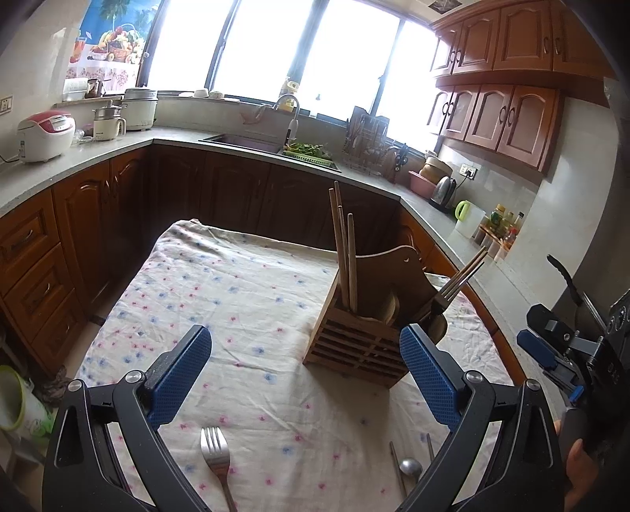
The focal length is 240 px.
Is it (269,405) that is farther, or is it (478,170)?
(478,170)

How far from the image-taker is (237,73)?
1465mm

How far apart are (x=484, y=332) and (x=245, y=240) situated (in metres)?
0.634

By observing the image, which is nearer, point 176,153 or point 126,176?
point 126,176

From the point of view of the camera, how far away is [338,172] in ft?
4.085

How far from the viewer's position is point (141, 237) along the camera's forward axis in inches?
50.20

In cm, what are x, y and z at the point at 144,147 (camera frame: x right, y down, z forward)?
(-84.9, -59.8, 100.1)

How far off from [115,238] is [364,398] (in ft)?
4.274

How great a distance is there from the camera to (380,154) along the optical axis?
1459 millimetres

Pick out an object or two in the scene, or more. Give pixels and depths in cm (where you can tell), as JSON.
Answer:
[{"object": "dish rack", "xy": [366, 146], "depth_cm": 143.5}, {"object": "loose metal fork", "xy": [217, 459], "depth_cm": 16.7}, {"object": "wooden slatted utensil holder", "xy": [356, 349], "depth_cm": 28.6}, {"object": "chopstick", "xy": [397, 471]}, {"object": "table", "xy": [236, 292], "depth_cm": 39.5}, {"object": "rice cooker", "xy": [45, 134]}]

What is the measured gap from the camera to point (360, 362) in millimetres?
292

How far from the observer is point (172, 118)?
1455 mm

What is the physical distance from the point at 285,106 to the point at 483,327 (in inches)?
65.13

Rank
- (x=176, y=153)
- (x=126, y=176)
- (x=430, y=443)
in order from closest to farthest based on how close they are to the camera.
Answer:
1. (x=430, y=443)
2. (x=126, y=176)
3. (x=176, y=153)

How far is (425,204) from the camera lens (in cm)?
130.8

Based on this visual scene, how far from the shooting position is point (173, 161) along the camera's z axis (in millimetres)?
1124

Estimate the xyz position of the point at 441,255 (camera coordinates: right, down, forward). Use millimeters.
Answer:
(523, -11, 817)

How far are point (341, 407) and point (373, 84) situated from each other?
2049mm
